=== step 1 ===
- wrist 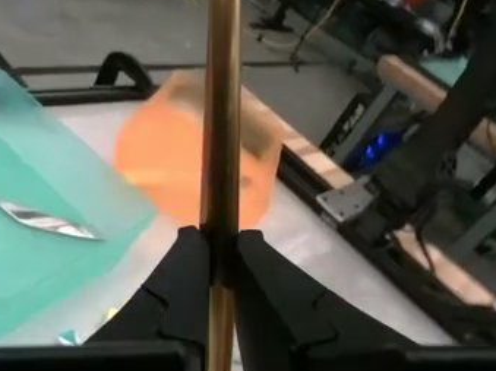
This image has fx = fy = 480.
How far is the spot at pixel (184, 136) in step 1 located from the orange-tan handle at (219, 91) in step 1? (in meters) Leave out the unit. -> 0.584
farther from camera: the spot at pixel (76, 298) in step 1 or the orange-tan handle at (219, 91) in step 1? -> spot at pixel (76, 298) in step 1
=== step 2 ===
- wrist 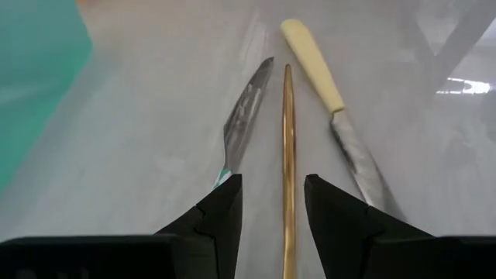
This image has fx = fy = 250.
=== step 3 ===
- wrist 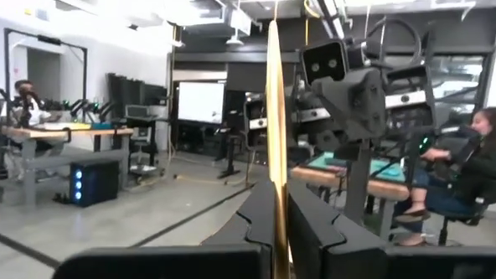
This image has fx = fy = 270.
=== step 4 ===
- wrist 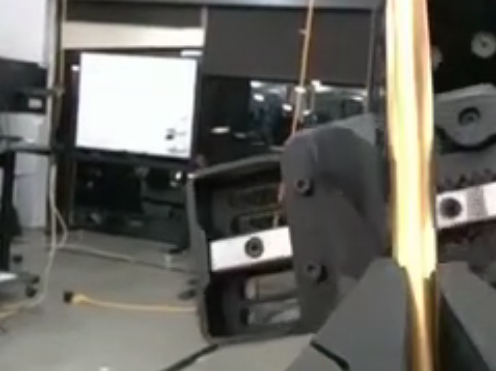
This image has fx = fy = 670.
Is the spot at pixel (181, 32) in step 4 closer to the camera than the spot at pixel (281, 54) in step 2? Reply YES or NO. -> NO
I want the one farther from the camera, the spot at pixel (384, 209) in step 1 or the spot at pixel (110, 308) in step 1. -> spot at pixel (384, 209) in step 1
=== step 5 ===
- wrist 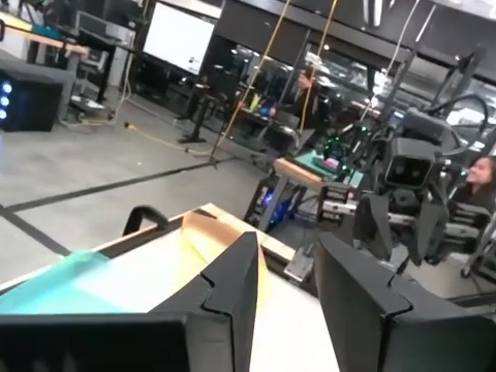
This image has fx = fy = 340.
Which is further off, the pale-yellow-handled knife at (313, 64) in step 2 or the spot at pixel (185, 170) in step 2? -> pale-yellow-handled knife at (313, 64) in step 2
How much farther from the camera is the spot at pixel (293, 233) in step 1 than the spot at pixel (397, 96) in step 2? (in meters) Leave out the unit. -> 0.456
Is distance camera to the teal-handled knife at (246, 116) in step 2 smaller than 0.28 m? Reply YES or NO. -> YES
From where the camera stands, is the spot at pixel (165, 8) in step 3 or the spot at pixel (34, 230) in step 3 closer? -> spot at pixel (34, 230) in step 3
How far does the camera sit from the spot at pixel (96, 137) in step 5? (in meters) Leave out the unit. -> 3.656
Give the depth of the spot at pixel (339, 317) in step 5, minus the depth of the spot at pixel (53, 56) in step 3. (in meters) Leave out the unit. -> -3.634
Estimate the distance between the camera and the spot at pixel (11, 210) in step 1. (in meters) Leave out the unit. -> 0.415
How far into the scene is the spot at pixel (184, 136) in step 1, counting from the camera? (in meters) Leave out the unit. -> 0.678
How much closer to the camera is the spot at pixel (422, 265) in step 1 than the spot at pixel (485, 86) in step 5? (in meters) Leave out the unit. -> 3.796
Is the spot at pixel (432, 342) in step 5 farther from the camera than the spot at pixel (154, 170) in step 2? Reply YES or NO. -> NO
